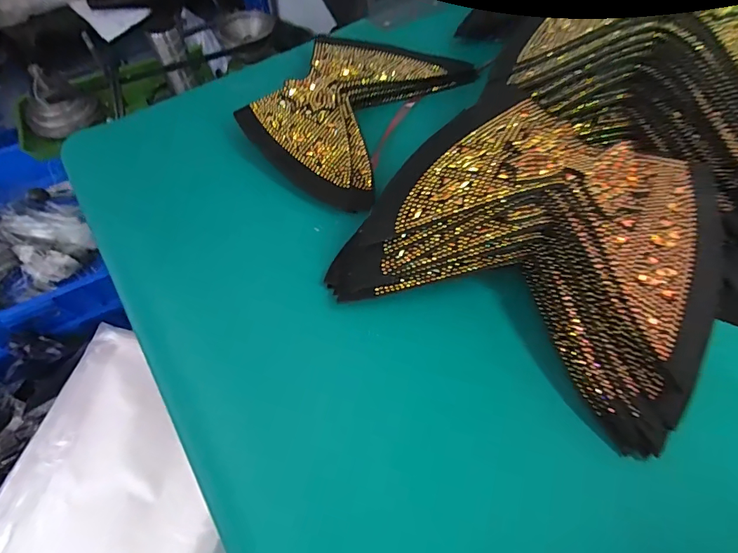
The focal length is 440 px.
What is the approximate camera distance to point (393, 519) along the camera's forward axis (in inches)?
11.04

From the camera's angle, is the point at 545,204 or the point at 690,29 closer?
the point at 545,204

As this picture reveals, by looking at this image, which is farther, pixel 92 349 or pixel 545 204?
pixel 92 349

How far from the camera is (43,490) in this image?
53.1cm

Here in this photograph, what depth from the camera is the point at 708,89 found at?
29.6cm

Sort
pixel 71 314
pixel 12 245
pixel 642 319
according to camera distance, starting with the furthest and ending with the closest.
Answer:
1. pixel 12 245
2. pixel 71 314
3. pixel 642 319

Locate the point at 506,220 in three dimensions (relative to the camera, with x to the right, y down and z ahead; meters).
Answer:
(0.086, -0.035, 0.278)

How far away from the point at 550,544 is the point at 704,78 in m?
0.315

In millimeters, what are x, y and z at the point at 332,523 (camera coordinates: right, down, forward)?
(-22, 153, 275)

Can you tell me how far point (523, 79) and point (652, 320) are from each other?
0.637ft

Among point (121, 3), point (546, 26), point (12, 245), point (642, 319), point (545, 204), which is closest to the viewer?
point (642, 319)

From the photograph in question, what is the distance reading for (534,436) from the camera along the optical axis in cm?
28.7

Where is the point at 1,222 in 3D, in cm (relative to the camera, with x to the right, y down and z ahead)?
(-98.9, -14.6, 119.5)

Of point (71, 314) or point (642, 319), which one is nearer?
point (642, 319)

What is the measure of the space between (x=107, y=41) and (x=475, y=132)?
162.6 centimetres

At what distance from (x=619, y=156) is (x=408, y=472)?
0.243 metres

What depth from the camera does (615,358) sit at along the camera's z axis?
0.253 m

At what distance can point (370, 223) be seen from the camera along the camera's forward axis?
0.312 metres

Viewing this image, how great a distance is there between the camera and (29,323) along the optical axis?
3.368ft

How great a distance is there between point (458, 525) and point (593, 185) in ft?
0.737

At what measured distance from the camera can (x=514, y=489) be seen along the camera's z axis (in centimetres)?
28.0

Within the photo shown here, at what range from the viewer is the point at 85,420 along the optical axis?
57.8 cm

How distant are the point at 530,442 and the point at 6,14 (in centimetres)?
186.0
